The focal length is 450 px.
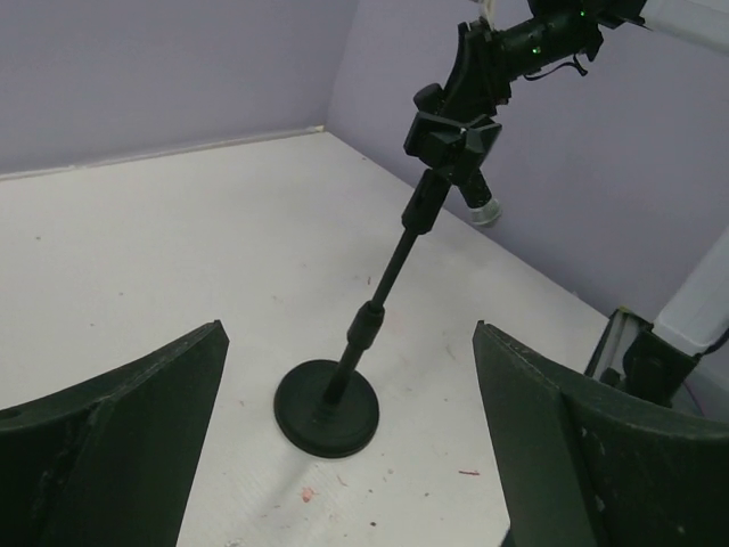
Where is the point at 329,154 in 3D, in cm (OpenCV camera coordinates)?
(-7.9, -25.9, 92.8)

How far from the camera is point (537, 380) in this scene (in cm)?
9.5

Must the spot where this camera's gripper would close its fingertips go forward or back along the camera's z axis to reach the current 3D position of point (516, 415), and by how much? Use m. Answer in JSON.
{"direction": "back", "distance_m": 0.041}

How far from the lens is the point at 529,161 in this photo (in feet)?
2.67

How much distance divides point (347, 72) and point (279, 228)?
48.3 cm

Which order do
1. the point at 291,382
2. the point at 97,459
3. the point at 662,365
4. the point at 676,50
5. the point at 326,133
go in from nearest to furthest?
1. the point at 97,459
2. the point at 291,382
3. the point at 662,365
4. the point at 676,50
5. the point at 326,133

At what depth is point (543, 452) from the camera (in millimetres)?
91

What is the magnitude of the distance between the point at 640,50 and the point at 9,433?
83.8 centimetres

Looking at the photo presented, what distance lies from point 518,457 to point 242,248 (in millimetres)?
551

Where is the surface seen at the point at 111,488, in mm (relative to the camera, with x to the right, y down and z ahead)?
(-49, 40, 84)

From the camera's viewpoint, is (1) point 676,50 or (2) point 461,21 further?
(2) point 461,21

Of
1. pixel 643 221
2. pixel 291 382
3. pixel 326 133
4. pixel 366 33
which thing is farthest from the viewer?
pixel 326 133

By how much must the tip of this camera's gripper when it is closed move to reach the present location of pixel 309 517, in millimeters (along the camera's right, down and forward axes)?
(-43, 184, 226)

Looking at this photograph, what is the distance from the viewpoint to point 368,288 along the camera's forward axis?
63.4 cm

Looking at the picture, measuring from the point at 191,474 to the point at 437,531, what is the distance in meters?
0.35

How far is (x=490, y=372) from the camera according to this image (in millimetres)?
131

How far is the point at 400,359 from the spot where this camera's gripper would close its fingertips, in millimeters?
412

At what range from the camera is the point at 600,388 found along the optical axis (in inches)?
3.60

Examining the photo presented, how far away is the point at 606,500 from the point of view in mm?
68

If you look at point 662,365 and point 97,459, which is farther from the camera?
point 662,365

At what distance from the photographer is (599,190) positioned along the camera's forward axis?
30.17 inches

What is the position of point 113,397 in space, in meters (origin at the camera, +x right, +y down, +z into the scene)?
(-0.049, 0.023, 0.086)

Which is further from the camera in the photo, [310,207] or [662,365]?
[310,207]

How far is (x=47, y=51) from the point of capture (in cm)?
53.3

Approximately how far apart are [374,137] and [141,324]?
0.68 meters

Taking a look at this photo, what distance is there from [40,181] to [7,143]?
5.6cm

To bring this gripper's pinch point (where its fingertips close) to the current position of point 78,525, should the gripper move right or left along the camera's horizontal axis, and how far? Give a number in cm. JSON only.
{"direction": "left", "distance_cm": 4.3}
